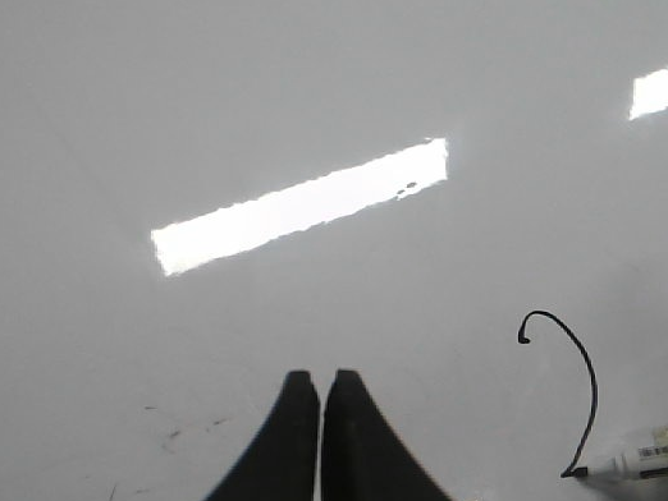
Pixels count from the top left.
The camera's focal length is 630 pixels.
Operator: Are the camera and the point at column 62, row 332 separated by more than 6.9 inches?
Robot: Yes.
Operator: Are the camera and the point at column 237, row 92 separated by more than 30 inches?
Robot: No.
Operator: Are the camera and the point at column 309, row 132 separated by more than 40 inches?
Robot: No.
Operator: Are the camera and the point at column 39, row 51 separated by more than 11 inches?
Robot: Yes.
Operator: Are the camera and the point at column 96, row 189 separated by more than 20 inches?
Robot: No.
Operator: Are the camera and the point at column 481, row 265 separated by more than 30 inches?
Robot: No.
